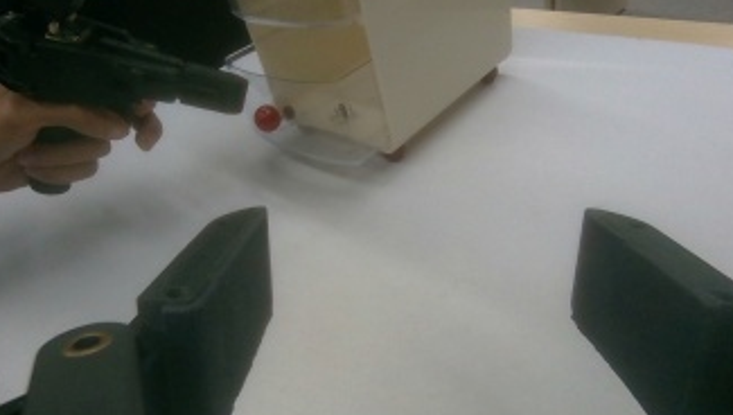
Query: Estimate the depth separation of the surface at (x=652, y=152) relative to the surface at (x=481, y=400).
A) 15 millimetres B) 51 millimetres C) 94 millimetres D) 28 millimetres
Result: C)
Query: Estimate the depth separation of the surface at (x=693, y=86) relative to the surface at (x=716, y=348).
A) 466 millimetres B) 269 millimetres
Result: B)
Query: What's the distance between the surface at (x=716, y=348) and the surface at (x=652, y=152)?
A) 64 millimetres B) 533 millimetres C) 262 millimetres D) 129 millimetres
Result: C)
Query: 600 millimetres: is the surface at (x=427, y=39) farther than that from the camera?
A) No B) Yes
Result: A)
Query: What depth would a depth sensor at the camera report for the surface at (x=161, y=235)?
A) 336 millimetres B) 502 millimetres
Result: A)
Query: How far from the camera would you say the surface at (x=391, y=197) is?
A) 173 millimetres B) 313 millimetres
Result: B)
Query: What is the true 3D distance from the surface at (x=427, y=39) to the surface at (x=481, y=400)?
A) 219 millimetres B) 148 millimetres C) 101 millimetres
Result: A)
